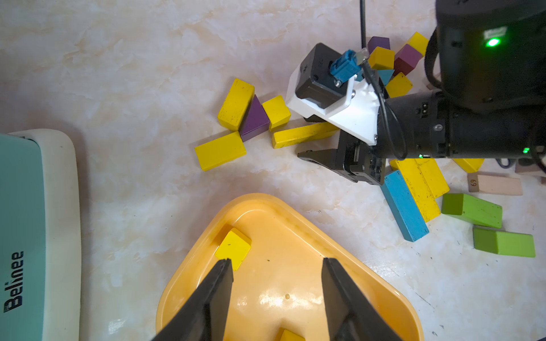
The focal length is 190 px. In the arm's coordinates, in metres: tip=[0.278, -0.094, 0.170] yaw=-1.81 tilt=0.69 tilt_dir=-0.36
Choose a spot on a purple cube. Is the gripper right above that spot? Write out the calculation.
Purple cube: pixel (382, 41)
Where the gripper would land: (263, 231)
Gap right in the image ≈ 0.187 m
Gap up in the image ≈ 0.272 m
Image right, in the arm's axes = (cos(yaw), sin(yaw)) = (cos(-1.81), sin(-1.81)) = (-0.237, -0.972)
Image up, in the arm's axes = (-sin(yaw), cos(yaw)) = (0.972, -0.237)
Move = gap right * image right + gap up * image up = 0.187 * (-0.237, -0.972) + 0.272 * (0.972, -0.237) = (0.220, -0.246) m
New position = tip + move = (0.278, -0.094) + (0.220, -0.246) = (0.498, -0.340) m
Distance to move = sqrt(0.220^2 + (-0.246)^2) = 0.330 m
Lined up (within 0.02 m)? 0.330 >= 0.02, so no
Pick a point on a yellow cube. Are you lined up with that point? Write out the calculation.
Yellow cube: pixel (234, 247)
Where the gripper would land: (263, 231)
Gap right in the image ≈ -0.033 m
Gap up in the image ≈ -0.012 m
Image right, in the arm's axes = (cos(yaw), sin(yaw)) = (cos(-1.81), sin(-1.81)) = (-0.237, -0.972)
Image up, in the arm's axes = (-sin(yaw), cos(yaw)) = (0.972, -0.237)
Move = gap right * image right + gap up * image up = -0.033 * (-0.237, -0.972) + (-0.012) * (0.972, -0.237) = (-0.004, 0.035) m
New position = tip + move = (0.278, -0.094) + (-0.004, 0.035) = (0.274, -0.059) m
Distance to move = sqrt((-0.004)^2 + 0.035^2) = 0.035 m
Lined up (within 0.02 m)? 0.035 >= 0.02, so no
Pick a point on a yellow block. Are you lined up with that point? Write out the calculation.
Yellow block: pixel (220, 151)
Where the gripper would land: (263, 231)
Gap right in the image ≈ -0.056 m
Gap up in the image ≈ 0.096 m
Image right, in the arm's axes = (cos(yaw), sin(yaw)) = (cos(-1.81), sin(-1.81)) = (-0.237, -0.972)
Image up, in the arm's axes = (-sin(yaw), cos(yaw)) = (0.972, -0.237)
Move = gap right * image right + gap up * image up = -0.056 * (-0.237, -0.972) + 0.096 * (0.972, -0.237) = (0.107, 0.032) m
New position = tip + move = (0.278, -0.094) + (0.107, 0.032) = (0.385, -0.062) m
Distance to move = sqrt(0.107^2 + 0.032^2) = 0.112 m
Lined up (within 0.02 m)? 0.112 >= 0.02, so no
